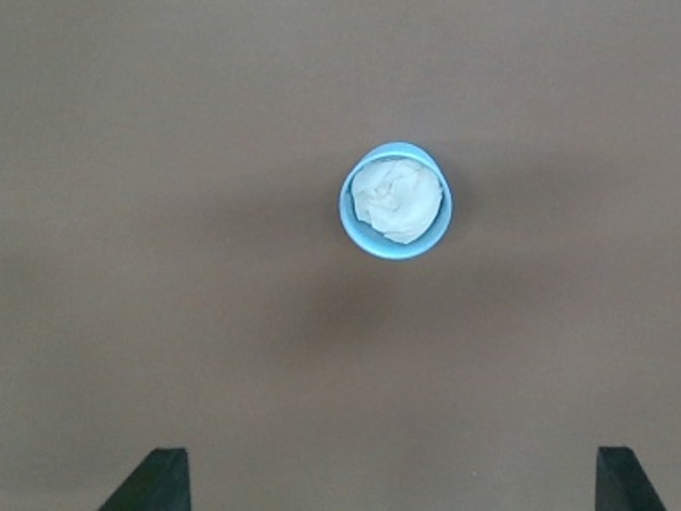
Which way and how far, horizontally and vertically, to line the fingers up with the blue cup at (359, 230), in centimeters?
Answer:
To aim the arm at the blue cup at (359, 230), jog it 4.9 centimetres to the left and 1.1 centimetres up.
How far should I advance the hand so its fingertips are level with the blue cup at (359, 230), in centimeters?
Answer:
In the gripper's forward direction, the gap from the tips to the blue cup at (359, 230) measures 34.9 centimetres.
